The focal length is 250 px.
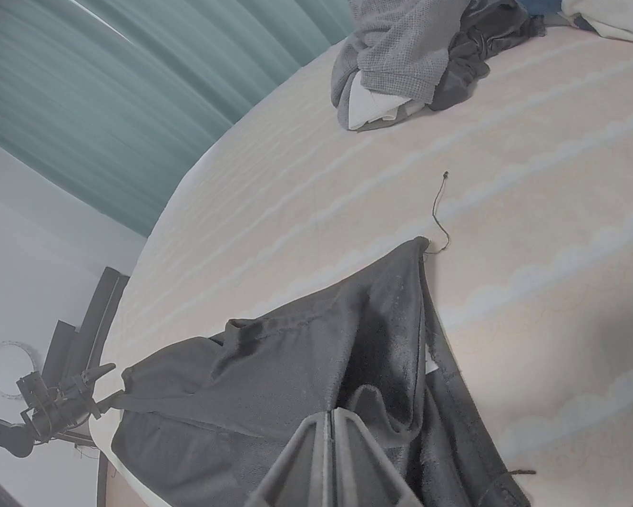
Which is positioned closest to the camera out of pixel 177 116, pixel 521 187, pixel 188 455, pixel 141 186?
pixel 521 187

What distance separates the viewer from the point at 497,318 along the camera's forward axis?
114mm

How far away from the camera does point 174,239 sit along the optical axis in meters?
0.689

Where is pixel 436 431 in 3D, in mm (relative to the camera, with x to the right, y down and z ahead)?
(58, 83, 91)

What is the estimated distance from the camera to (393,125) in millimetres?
276

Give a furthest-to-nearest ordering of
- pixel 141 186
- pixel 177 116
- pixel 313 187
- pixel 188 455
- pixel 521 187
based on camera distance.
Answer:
pixel 141 186 → pixel 177 116 → pixel 313 187 → pixel 188 455 → pixel 521 187

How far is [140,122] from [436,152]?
6.447 feet

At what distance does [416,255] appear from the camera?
0.147 metres

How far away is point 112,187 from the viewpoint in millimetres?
1799

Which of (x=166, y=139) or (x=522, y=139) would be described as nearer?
(x=522, y=139)

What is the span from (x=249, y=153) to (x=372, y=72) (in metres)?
0.448

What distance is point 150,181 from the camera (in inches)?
70.89

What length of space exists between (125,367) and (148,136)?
5.450ft

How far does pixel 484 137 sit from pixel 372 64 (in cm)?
13.8

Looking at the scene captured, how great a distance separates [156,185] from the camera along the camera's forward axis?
183.4 centimetres

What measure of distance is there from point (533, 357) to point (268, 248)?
10.82 inches

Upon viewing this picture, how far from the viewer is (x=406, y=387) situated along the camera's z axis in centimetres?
11.0

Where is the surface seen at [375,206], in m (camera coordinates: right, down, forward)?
(0.053, -0.043, 0.221)

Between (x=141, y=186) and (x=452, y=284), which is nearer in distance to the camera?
(x=452, y=284)

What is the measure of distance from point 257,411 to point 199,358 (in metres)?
0.131

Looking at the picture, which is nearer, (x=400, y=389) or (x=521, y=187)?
(x=400, y=389)

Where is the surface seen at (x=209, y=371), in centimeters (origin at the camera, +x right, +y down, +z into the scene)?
(-11.2, 11.9, 22.5)

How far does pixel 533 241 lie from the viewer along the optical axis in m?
0.120
